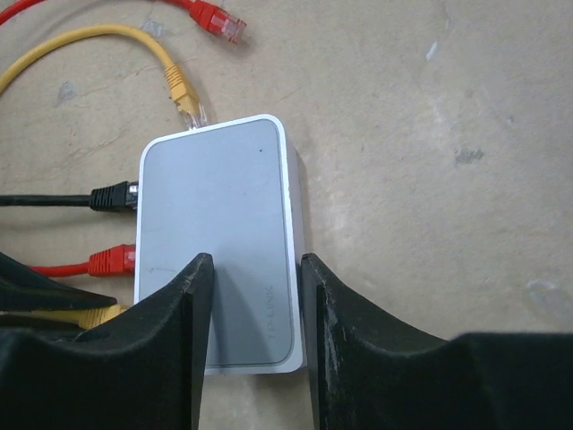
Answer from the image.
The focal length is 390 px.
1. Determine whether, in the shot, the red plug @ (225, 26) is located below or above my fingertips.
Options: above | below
above
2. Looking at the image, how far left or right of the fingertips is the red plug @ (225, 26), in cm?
1.5 centimeters left
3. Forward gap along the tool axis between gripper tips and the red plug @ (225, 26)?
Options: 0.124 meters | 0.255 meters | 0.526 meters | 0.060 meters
0.124 meters
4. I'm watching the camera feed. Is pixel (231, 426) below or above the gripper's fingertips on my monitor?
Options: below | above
below
